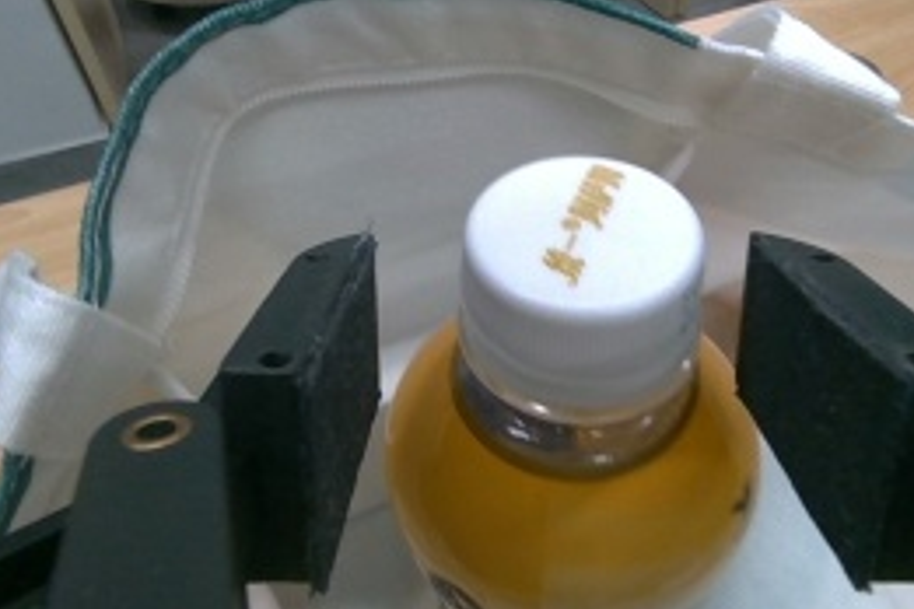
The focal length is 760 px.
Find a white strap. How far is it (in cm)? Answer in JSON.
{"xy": [64, 362], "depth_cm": 11.2}
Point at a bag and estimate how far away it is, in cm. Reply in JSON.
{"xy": [334, 113], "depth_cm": 15.6}
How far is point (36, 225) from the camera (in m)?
0.35
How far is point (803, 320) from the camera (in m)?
0.09
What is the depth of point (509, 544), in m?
0.10
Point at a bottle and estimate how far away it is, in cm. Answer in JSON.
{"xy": [576, 435], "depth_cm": 9.2}
